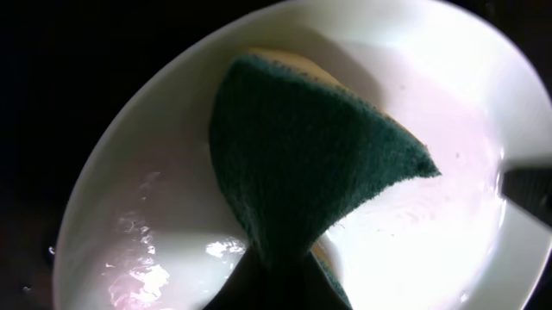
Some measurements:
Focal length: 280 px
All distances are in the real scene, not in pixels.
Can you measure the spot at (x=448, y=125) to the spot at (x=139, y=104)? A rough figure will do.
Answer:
4 inches.
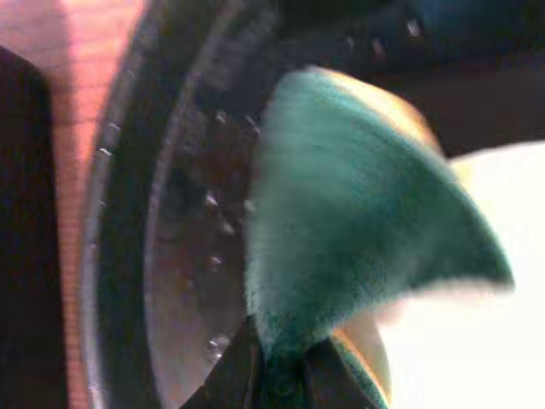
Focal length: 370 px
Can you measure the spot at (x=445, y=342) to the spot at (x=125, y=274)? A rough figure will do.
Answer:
5 inches.
